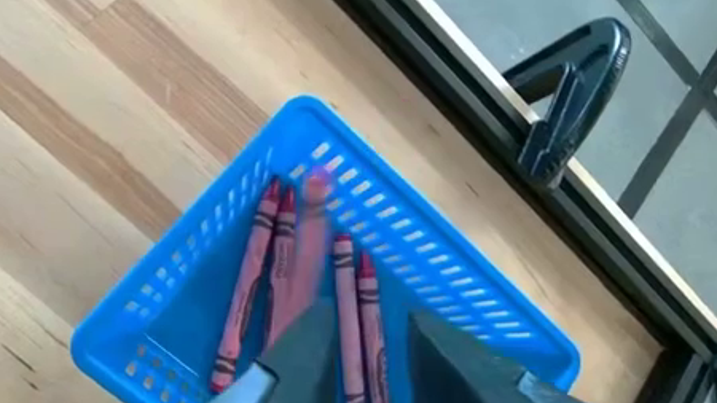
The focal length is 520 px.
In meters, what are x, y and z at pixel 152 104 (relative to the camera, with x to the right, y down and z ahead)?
(-0.086, -0.040, 0.214)

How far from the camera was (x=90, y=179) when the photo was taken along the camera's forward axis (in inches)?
7.89

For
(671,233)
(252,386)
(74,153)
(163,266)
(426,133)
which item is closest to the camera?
(252,386)

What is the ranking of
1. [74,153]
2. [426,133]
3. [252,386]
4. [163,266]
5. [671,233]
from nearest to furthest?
[252,386]
[163,266]
[74,153]
[426,133]
[671,233]

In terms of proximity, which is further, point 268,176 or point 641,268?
point 641,268

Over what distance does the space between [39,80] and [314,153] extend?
0.369 ft

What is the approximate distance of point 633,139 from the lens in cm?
148.9

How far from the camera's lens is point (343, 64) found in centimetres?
24.9

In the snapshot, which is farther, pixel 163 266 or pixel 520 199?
pixel 520 199

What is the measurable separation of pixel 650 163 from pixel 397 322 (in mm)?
1504

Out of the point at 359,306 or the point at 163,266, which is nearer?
the point at 163,266

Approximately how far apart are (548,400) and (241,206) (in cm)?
16.0

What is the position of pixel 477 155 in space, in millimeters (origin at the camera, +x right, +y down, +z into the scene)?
(60, -23, 270)

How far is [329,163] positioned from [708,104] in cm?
180.2

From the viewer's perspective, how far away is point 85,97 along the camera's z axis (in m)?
0.205

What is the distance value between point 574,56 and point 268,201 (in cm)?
18.0

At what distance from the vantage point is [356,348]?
0.728 ft

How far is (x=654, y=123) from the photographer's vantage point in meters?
1.527

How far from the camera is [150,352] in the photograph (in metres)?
0.192

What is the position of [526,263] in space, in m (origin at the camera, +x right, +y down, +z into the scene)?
(0.087, 0.033, 0.272)

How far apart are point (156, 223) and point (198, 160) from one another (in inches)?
1.25

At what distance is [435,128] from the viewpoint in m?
0.263

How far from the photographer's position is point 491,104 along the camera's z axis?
0.261m
